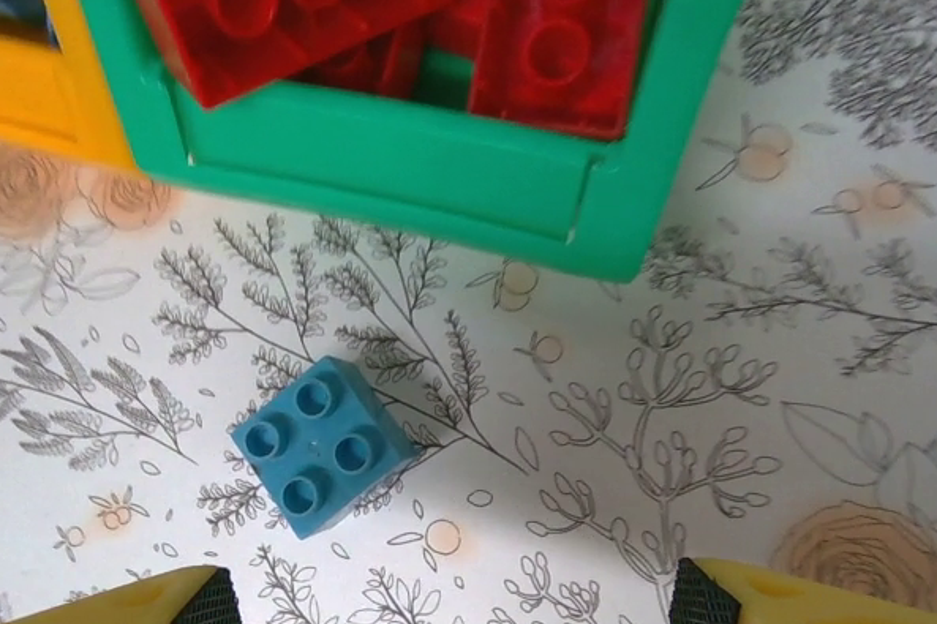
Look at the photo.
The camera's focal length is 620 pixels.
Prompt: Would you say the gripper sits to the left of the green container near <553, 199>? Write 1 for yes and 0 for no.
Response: 1

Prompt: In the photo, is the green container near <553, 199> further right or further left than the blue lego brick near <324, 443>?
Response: right

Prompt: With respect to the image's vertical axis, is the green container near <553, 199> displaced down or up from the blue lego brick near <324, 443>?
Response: up

